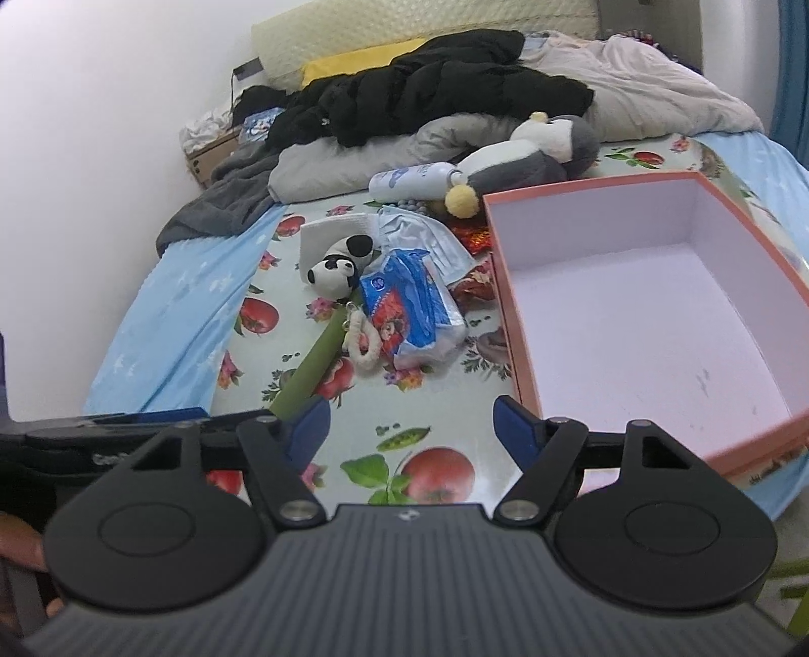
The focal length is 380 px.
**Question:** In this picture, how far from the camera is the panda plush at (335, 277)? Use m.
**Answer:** approx. 0.48 meters

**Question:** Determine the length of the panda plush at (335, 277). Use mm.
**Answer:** approx. 105 millimeters

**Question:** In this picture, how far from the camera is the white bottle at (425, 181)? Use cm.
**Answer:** approx. 54 centimeters

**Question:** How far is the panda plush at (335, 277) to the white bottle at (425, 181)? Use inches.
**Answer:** approx. 8 inches

